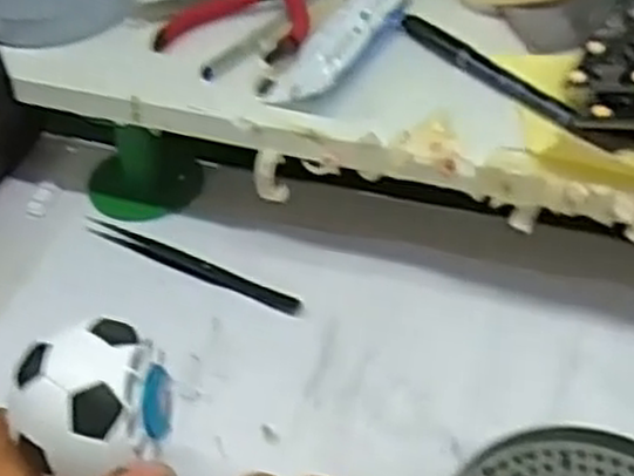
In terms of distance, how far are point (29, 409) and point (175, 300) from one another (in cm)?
15.8

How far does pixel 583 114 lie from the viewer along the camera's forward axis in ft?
1.399

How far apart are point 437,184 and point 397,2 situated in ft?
0.395

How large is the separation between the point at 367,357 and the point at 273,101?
5.18 inches

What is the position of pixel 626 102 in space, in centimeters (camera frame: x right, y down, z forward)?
(13.4, -5.9, 42.1)

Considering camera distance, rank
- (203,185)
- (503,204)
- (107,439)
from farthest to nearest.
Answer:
(203,185), (503,204), (107,439)

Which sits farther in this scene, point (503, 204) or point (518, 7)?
point (518, 7)

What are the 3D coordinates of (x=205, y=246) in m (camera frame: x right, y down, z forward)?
(-0.061, 0.005, 0.500)

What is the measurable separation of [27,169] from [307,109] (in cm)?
21.4

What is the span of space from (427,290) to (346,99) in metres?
0.105

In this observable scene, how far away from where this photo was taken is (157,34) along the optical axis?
497mm

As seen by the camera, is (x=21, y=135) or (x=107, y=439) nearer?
(x=107, y=439)

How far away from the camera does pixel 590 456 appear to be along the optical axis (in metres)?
0.400

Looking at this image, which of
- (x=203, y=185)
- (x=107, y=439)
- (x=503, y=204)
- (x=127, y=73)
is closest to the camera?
(x=107, y=439)

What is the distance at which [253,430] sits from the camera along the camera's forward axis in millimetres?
422

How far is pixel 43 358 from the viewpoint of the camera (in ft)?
1.062

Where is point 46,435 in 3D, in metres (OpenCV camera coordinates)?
(-0.094, 0.069, 0.314)

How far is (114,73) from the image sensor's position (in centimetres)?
48.0

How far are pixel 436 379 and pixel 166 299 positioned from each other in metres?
0.140

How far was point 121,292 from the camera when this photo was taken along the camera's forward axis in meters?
0.475

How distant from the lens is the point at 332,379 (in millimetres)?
441

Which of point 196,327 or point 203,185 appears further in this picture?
point 203,185

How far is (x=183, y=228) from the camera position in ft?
1.691
